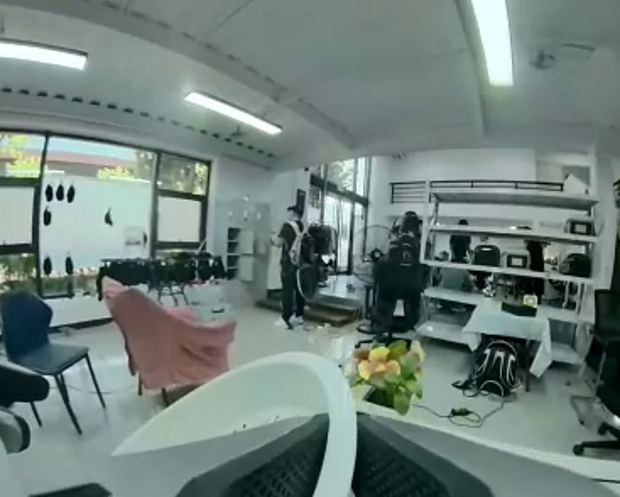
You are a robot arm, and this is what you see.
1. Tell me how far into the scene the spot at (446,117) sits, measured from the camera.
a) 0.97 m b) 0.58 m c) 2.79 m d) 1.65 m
c)
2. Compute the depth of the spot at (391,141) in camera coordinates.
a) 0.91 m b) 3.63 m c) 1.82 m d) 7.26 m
b)
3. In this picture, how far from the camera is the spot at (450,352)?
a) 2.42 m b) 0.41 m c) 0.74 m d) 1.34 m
a)
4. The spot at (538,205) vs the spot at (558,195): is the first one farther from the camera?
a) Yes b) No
a)
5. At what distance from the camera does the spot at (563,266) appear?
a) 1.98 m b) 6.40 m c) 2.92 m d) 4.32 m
a)
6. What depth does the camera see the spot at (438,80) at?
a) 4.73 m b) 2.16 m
b)
